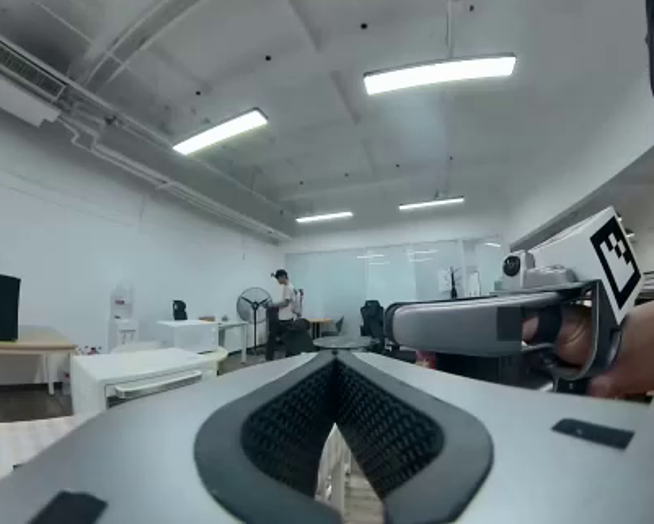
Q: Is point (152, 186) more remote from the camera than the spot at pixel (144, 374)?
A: Yes
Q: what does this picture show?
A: a wide view of a white-walled room with a person standing near a big fan in the background, a dark-fingered gripper in the foreground and a hand holding another device on the right.
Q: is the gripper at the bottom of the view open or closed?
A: it's open, with a gap between the two dark fingers.
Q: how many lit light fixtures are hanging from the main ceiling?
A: there are four lit fixtures.
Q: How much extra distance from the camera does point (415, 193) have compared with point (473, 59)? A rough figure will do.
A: Roughly 4.4 m
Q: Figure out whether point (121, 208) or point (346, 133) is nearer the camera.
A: Point (121, 208)
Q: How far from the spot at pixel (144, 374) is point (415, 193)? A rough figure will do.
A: Roughly 6.1 m
